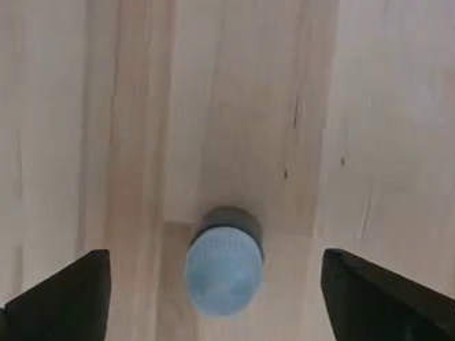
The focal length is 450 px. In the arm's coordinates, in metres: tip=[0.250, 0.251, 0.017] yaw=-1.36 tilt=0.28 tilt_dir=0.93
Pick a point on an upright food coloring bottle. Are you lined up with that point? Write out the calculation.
Upright food coloring bottle: pixel (224, 267)
Spot straight below the gripper: (227, 276)
Gap right in the picture ~ 0.000 m
Gap up in the picture ~ 0.007 m
Picture right, in the arm's axes = (cos(yaw), sin(yaw)) = (cos(-1.36), sin(-1.36)) = (0.209, -0.978)
Picture up, in the arm's axes = (-sin(yaw), cos(yaw)) = (0.978, 0.209)
Move = gap right * picture right + gap up * picture up = 0.000 * (0.209, -0.978) + 0.007 * (0.978, 0.209) = (0.007, 0.001) m
Target = tip + move = (0.250, 0.251) + (0.007, 0.001) = (0.257, 0.252) m
Length of the move = sqrt(0.007**2 + 0.001**2) = 0.007 m
Lined up (within 0.02 m)? 0.007 < 0.02, so yes
